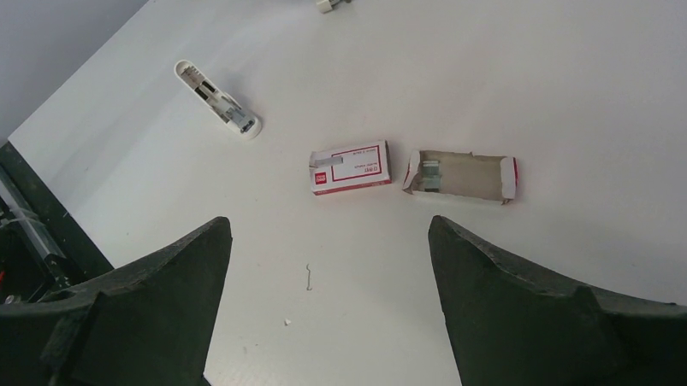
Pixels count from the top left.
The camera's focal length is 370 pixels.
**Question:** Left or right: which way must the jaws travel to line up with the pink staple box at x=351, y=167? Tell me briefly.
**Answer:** With the gripper as reference, the pink staple box at x=351, y=167 sits to the right.

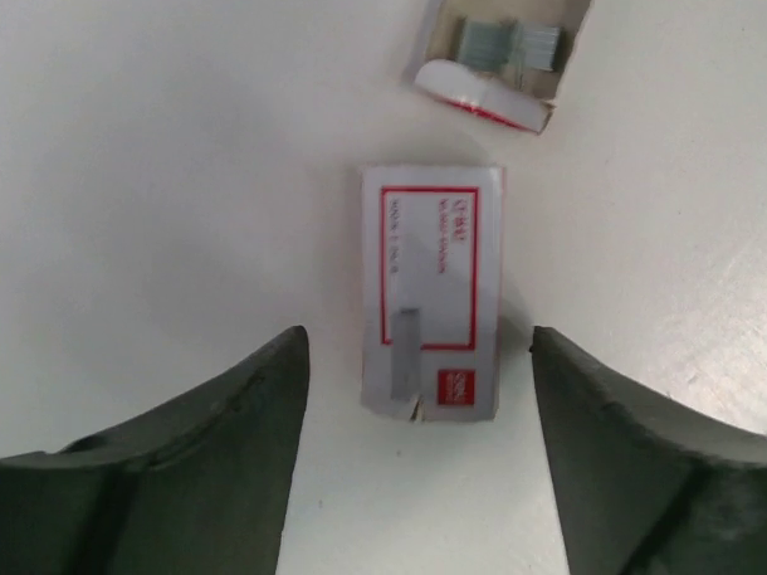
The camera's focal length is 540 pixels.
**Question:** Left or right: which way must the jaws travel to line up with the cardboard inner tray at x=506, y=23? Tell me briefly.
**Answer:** With the gripper as reference, the cardboard inner tray at x=506, y=23 sits to the right.

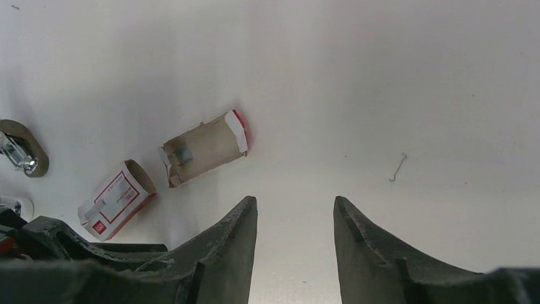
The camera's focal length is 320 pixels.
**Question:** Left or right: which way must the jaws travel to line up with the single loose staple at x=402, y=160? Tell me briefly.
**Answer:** With the gripper as reference, the single loose staple at x=402, y=160 sits to the right.

